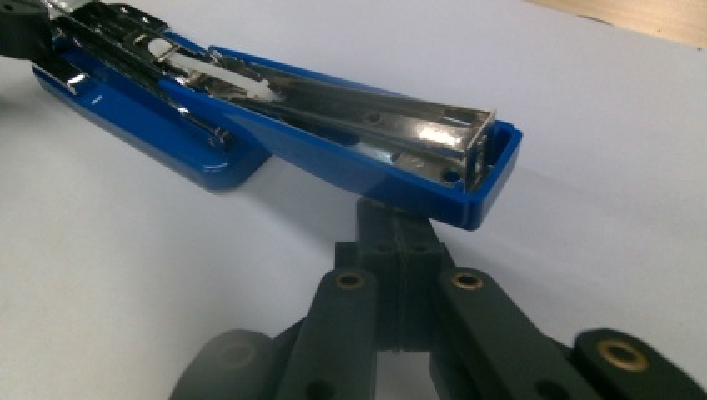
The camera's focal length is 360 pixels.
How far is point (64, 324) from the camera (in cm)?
10.9
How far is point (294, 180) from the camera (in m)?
0.135
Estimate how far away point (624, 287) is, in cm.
10.8
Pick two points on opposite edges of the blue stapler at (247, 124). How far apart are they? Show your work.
Physical size ≈ 4.6 cm
Edge pixels: (229, 186), (266, 60)
Apparent size = sqrt((266 - 229)^2 + (186 - 60)^2) = 131 px
